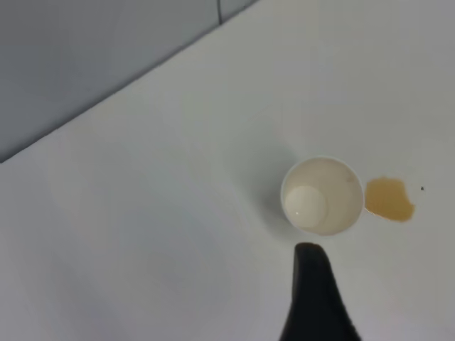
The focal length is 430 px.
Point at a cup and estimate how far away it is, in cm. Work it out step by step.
Location: (322, 196)
Endpoints: (281, 195), (362, 195)
Apparent size = 362 − 281 = 81 px
Actual size ≈ 10.3 cm
Distance = focal length × actual size ÷ apparent size = 430 × 10.3 ÷ 81 = 54.7 cm
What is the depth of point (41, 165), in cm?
59.6
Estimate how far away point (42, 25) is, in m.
0.45
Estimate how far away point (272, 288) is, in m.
0.57
